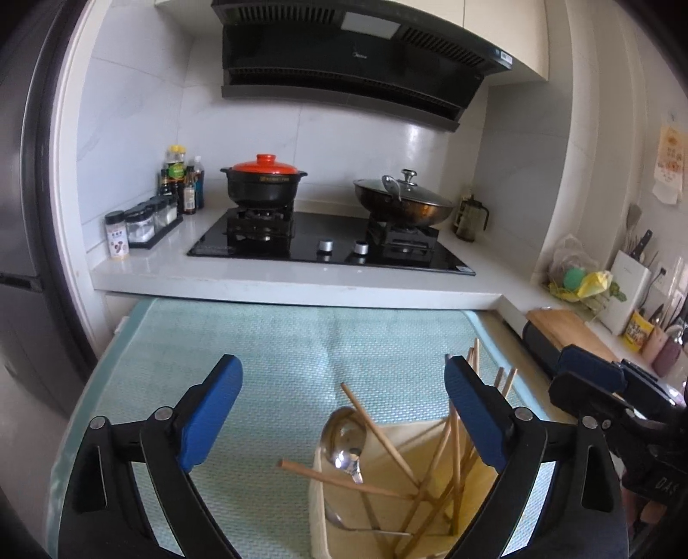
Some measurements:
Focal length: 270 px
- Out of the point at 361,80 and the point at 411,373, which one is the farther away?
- The point at 361,80
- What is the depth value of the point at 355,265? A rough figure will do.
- About 24 in
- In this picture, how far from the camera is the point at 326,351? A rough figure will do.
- About 17 in
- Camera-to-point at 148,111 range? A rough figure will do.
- About 20 in
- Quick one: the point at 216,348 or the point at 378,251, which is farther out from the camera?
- The point at 378,251
